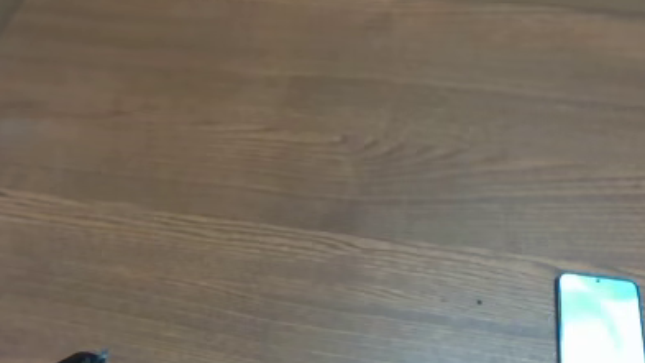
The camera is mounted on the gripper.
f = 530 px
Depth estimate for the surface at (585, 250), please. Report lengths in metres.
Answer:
0.508
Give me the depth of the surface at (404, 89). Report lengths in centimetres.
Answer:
63.4
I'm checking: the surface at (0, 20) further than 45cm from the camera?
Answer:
Yes
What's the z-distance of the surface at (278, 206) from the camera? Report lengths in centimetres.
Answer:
56.0
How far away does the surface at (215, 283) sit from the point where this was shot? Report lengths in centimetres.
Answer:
51.9
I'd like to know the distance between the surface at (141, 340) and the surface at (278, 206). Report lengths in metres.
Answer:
0.180
